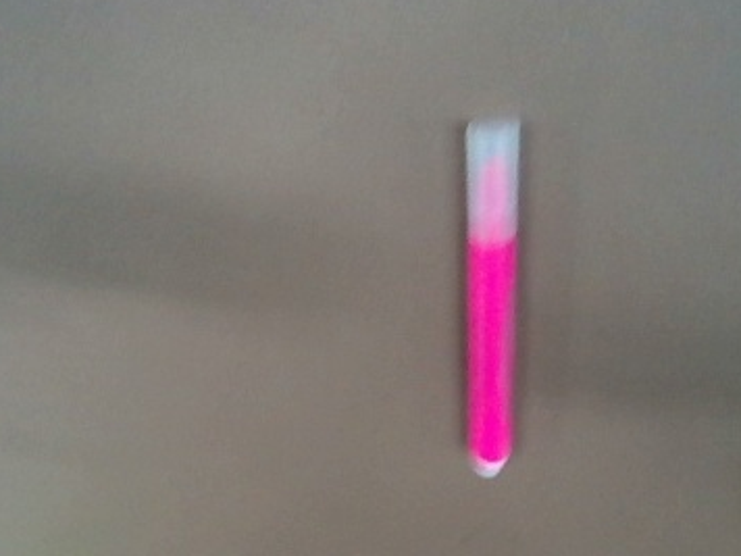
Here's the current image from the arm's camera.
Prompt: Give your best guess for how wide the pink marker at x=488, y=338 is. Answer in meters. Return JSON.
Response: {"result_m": 0.017}

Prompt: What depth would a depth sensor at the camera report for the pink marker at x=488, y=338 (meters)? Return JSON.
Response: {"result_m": 0.277}

